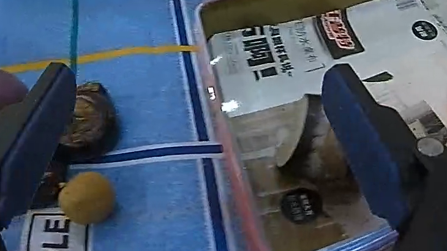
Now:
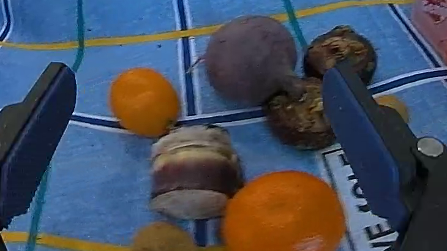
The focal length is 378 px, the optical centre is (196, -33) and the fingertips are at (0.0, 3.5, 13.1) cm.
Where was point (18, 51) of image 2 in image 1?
out of view
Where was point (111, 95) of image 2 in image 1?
out of view
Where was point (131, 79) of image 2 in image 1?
out of view
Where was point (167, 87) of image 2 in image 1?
out of view
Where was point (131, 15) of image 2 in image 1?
out of view
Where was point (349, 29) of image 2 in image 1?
[99, 86]
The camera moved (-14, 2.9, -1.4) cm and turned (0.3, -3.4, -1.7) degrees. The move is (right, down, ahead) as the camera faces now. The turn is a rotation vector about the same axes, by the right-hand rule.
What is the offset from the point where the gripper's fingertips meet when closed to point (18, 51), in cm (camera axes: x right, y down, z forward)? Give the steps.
Same point in image 1: out of view, so can't triangulate
Estimated depth: about 26.6 cm
Right of the camera: about -13.9 cm
Down from the camera: about 6.5 cm
Offset = (right, down, depth) - fingertips = (-13.9, 6.5, 26.6) - (0.0, 3.5, 13.1) = (-13.9, 3.0, 13.5) cm
Is that point where the fingertips would close? no
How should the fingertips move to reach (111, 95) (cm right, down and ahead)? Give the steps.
Same point in image 1: out of view, so can't triangulate
Estimated depth: about 19.2 cm
Right of the camera: about -4.6 cm
Down from the camera: about 6.9 cm
Offset = (right, down, depth) - fingertips = (-4.6, 6.9, 19.2) - (0.0, 3.5, 13.1) = (-4.6, 3.4, 6.1) cm
Is that point where the fingertips would close? no
